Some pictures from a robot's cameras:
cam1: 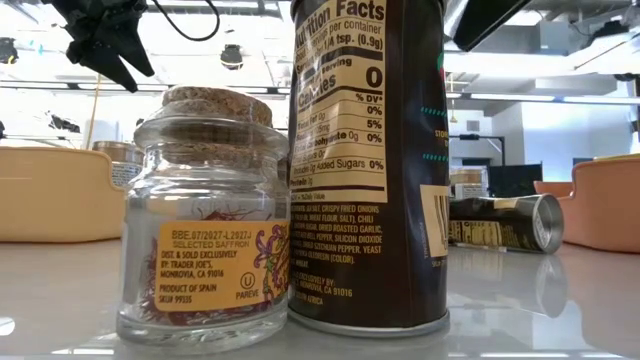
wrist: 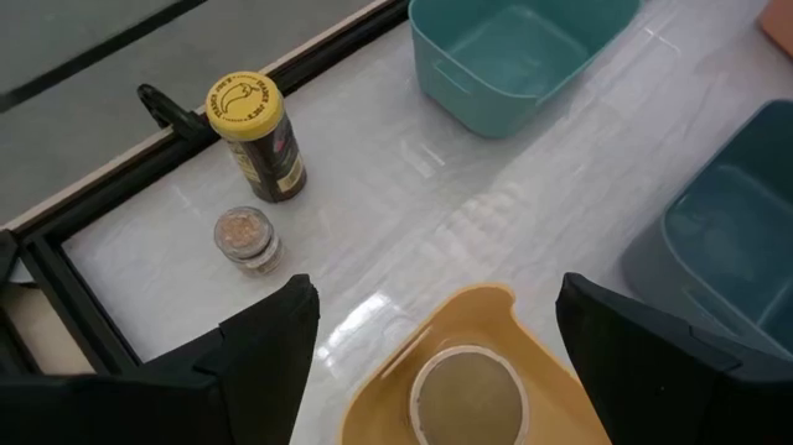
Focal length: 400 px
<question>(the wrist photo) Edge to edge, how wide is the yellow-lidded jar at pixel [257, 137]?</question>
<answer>1.8 inches.</answer>
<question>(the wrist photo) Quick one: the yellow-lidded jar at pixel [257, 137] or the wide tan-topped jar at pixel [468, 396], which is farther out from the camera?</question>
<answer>The yellow-lidded jar.</answer>
